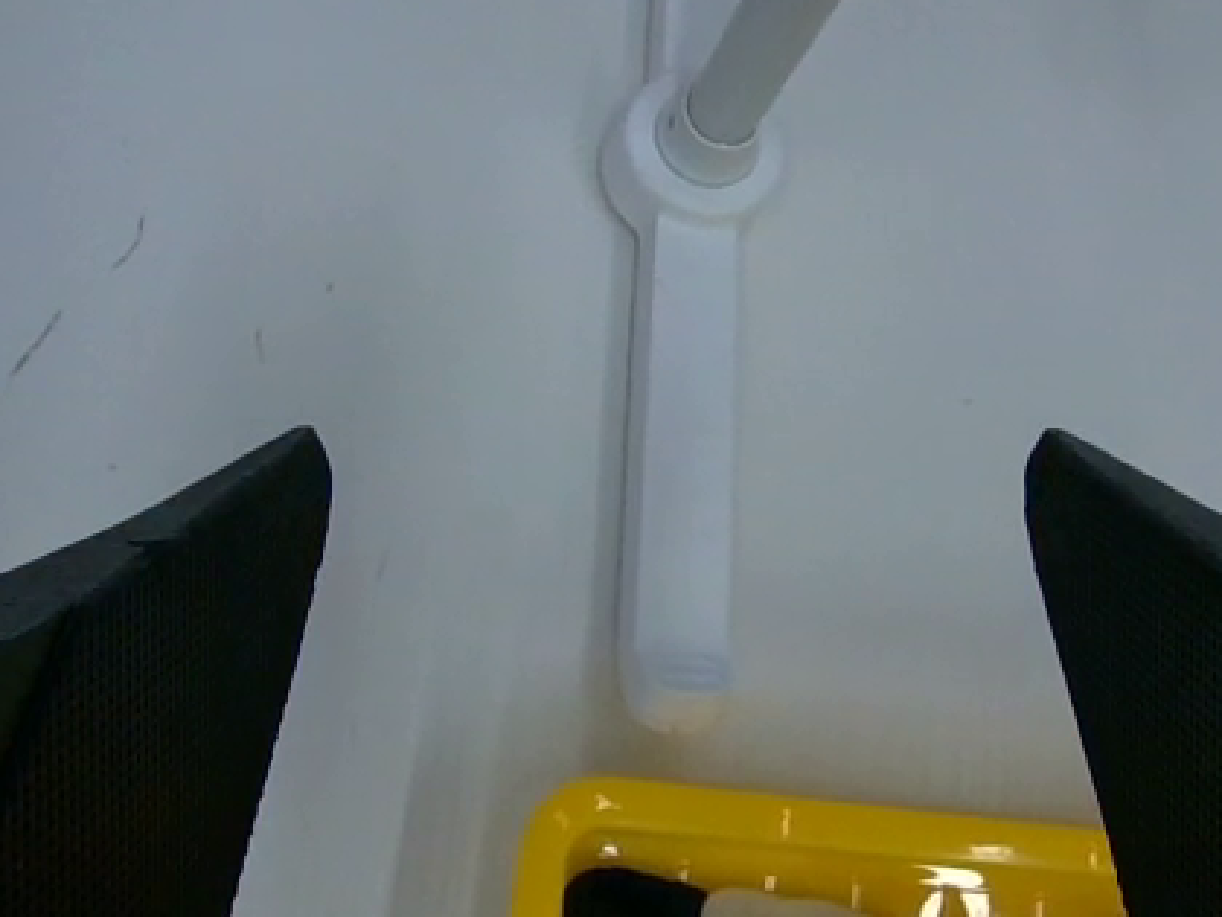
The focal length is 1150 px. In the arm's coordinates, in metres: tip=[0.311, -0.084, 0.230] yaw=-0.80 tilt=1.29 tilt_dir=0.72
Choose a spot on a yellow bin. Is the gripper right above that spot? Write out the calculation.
Yellow bin: at (1011, 906)
Where the gripper would land: (547, 668)
Gap right in the image ≈ 0.140 m
Gap up in the image ≈ -0.067 m
Image right, in the arm's axes = (cos(yaw), sin(yaw)) = (cos(-0.80), sin(-0.80)) = (0.697, -0.717)
Image up, in the arm's axes = (-sin(yaw), cos(yaw)) = (0.717, 0.697)
Move = gap right · image right + gap up · image up = 0.140 · (0.697, -0.717) + (-0.067) · (0.717, 0.697) = (0.050, -0.147) m
Goal = tip + move = (0.311, -0.084) + (0.050, -0.147) = (0.361, -0.231) m
Distance to move = √(0.050² + (-0.147)²) = 0.155 m
Lined up (within 0.02 m)? 0.155 ≥ 0.02, so no
